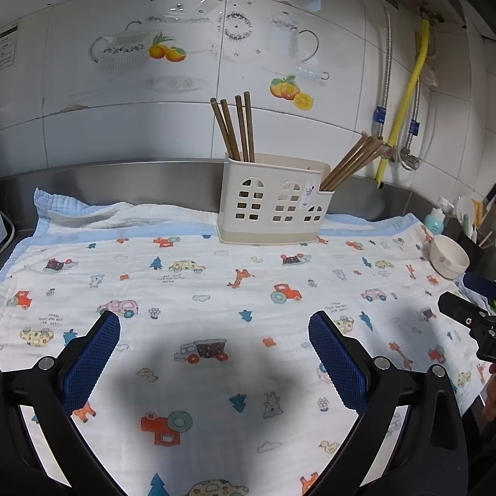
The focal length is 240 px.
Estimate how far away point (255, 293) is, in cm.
30.2
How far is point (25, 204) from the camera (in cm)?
36.6
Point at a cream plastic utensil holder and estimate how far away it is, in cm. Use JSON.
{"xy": [272, 198], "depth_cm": 34.9}
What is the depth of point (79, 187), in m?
0.38
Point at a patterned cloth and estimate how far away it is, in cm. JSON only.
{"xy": [212, 289], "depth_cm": 30.0}
